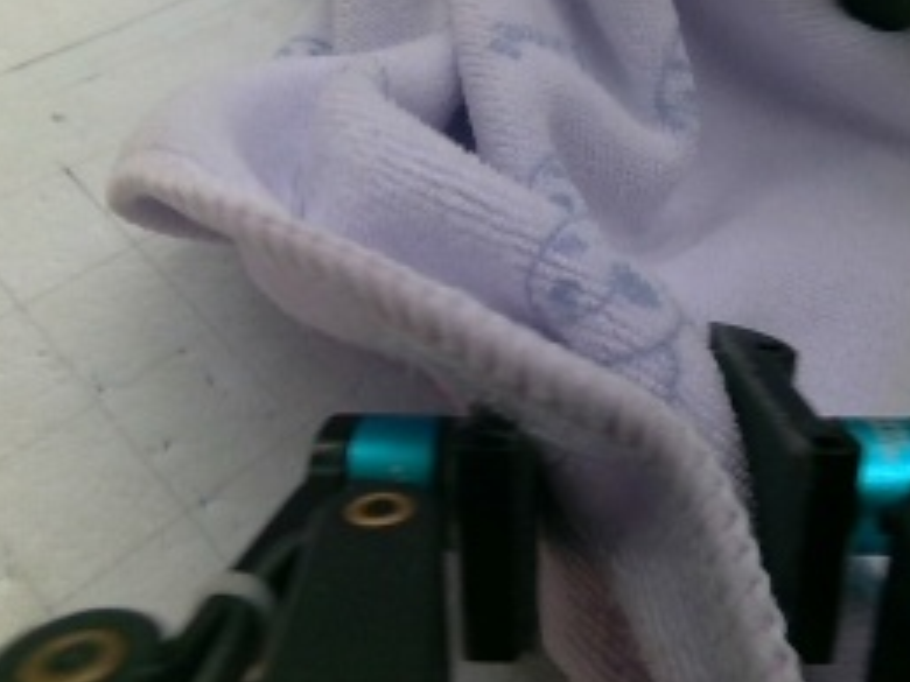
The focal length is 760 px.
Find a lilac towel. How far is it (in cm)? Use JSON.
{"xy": [694, 183], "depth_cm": 14.1}
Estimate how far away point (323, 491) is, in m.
0.077
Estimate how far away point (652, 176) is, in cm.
12.8
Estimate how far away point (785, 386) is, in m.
0.087
